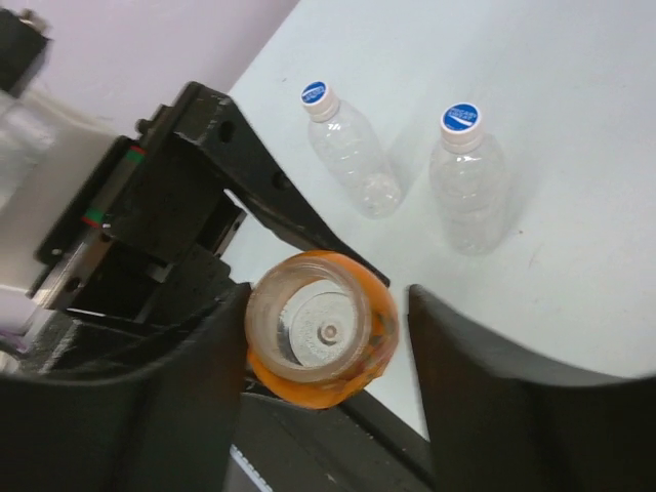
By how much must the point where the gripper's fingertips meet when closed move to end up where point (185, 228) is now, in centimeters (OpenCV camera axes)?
(-5.8, -2.5, 1.1)

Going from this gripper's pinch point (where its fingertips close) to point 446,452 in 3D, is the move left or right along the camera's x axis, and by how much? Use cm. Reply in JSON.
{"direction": "right", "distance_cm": 2.7}

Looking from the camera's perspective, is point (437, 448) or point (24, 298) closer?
point (437, 448)

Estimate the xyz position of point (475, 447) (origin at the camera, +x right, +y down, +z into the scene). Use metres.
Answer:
(0.026, 0.036, 0.072)

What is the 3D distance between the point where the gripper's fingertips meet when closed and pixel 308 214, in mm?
41

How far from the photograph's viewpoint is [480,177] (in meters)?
0.326

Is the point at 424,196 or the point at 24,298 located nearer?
the point at 424,196

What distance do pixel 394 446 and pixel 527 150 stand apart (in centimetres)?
37.8

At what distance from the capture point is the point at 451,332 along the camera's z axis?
0.095 m

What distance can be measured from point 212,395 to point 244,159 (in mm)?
87

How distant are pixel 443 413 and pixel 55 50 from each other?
28.57 inches

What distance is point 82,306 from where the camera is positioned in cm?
14.6

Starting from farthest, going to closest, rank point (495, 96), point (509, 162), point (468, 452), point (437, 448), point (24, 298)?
point (24, 298) → point (495, 96) → point (509, 162) → point (437, 448) → point (468, 452)

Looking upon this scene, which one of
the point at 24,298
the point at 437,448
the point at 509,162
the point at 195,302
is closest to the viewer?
the point at 437,448

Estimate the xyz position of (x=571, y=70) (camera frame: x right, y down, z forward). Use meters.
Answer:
(0.303, -0.226, 0.502)

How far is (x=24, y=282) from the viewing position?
126 millimetres

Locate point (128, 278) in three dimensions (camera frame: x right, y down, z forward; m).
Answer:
(-0.082, 0.012, 0.161)

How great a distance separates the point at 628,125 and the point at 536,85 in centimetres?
12.0

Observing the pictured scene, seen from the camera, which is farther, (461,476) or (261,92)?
(261,92)

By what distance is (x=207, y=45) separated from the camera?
29.21 inches

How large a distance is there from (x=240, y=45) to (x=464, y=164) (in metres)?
0.648

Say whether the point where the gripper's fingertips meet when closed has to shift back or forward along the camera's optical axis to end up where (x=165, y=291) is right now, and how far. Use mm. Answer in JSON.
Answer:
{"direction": "forward", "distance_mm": 22}

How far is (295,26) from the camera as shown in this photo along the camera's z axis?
747 millimetres

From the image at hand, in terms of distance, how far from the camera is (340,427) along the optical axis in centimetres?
44.8

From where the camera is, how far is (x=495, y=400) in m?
0.063

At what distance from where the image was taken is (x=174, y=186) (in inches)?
5.75

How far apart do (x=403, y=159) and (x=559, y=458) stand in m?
0.525
